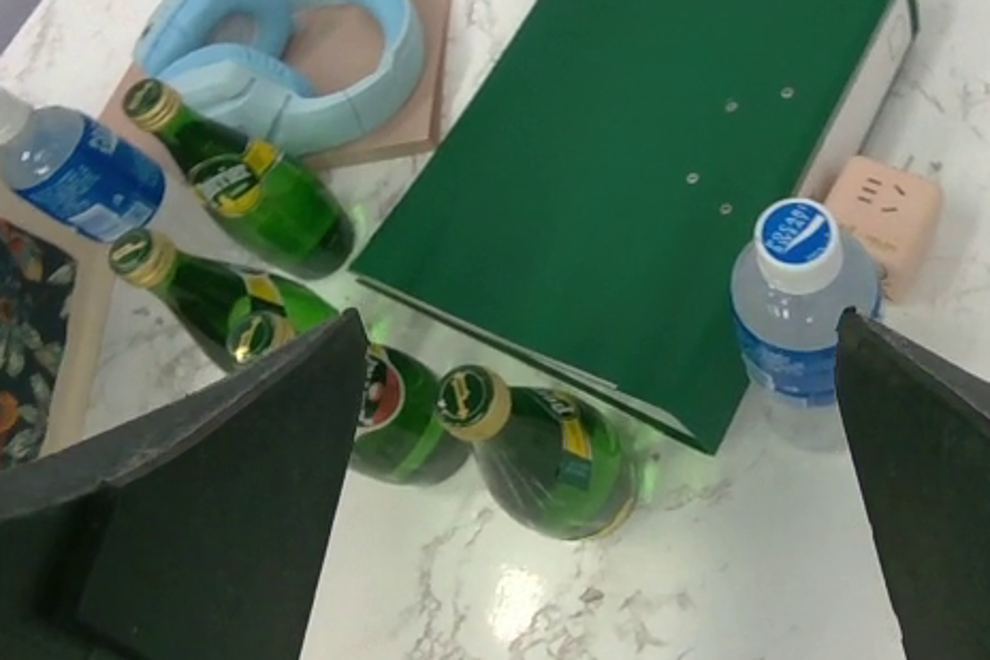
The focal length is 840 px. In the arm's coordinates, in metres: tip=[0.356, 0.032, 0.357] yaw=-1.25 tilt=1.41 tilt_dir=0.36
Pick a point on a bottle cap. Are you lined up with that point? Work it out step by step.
Bottle cap: pixel (799, 250)
Going straight down, the gripper lands at: (757, 586)
Error right in the image ~ 0.039 m
Error up in the image ~ 0.084 m
Image right, in the arm's axes = (cos(yaw), sin(yaw)) = (cos(-1.25), sin(-1.25)) = (0.315, -0.949)
Image up, in the arm's axes = (-sin(yaw), cos(yaw)) = (0.949, 0.315)
Move = error right * image right + error up * image up = 0.039 * (0.315, -0.949) + 0.084 * (0.949, 0.315) = (0.092, -0.011) m
Target = tip + move = (0.356, 0.032) + (0.092, -0.011) = (0.448, 0.021) m
Distance to move = sqrt(0.092**2 + (-0.011)**2) = 0.093 m
Lined up (within 0.02 m)? 0.093 >= 0.02, so no
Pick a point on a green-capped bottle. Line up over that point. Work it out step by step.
Green-capped bottle: pixel (263, 197)
Going straight down, the gripper lands at: (757, 586)
Error right in the image ~ -0.276 m
Error up in the image ~ 0.220 m
Image right, in the arm's axes = (cos(yaw), sin(yaw)) = (cos(-1.25), sin(-1.25)) = (0.315, -0.949)
Image up, in the arm's axes = (-sin(yaw), cos(yaw)) = (0.949, 0.315)
Move = error right * image right + error up * image up = -0.276 * (0.315, -0.949) + 0.220 * (0.949, 0.315) = (0.122, 0.331) m
Target = tip + move = (0.356, 0.032) + (0.122, 0.331) = (0.478, 0.363) m
Distance to move = sqrt(0.122**2 + 0.331**2) = 0.353 m
Lined up already (within 0.02 m)? 0.353 >= 0.02, so no
